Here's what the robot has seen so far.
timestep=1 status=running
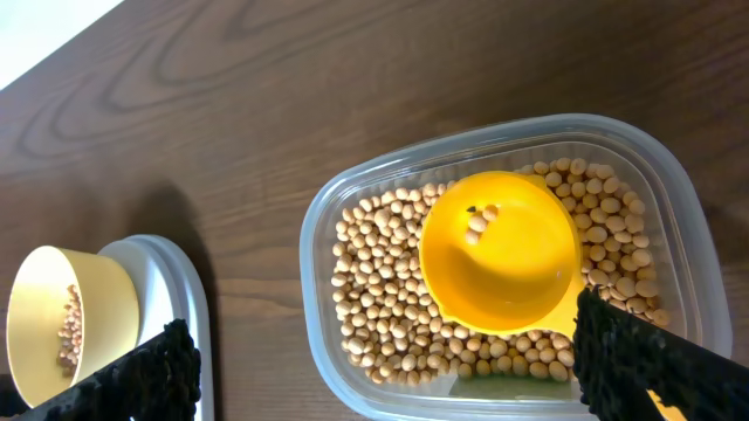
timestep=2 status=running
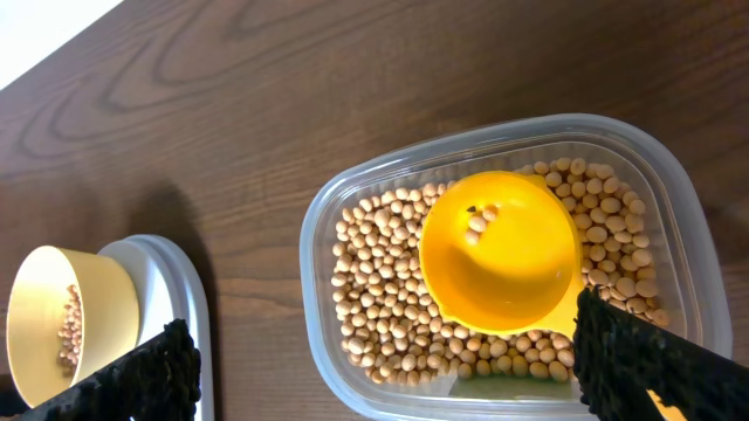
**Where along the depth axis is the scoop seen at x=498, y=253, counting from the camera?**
6.9 inches

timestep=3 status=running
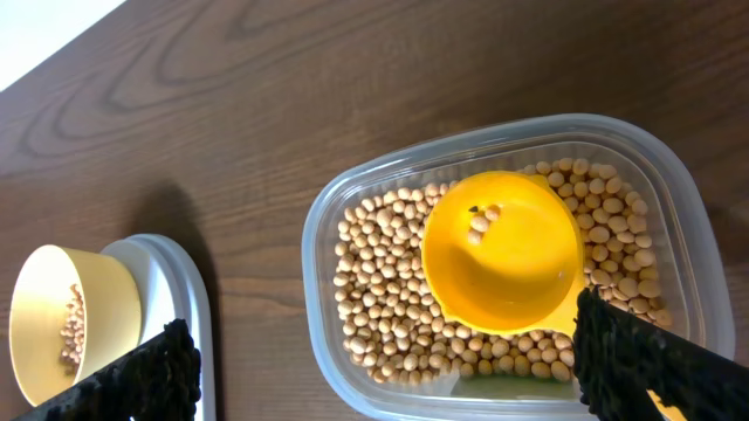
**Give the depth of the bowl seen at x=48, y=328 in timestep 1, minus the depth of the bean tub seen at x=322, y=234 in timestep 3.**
5.0 inches

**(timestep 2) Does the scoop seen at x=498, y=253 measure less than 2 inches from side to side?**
no

